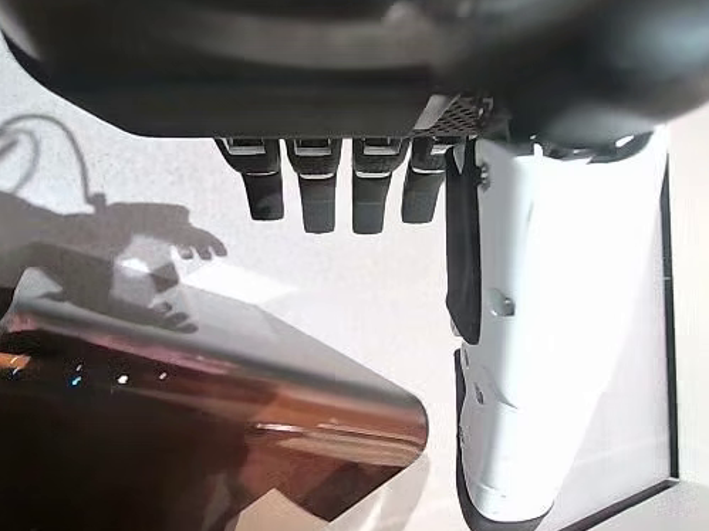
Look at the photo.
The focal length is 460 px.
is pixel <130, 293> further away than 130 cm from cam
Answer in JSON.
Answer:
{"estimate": false}
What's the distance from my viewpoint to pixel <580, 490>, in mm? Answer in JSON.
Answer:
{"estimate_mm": 1179}
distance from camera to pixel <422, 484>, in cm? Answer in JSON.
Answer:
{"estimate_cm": 85.3}
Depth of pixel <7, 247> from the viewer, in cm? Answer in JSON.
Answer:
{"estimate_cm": 47.7}
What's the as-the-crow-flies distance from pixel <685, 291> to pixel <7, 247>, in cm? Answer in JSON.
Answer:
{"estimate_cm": 170.2}
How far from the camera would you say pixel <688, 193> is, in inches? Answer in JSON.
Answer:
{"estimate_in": 57.5}
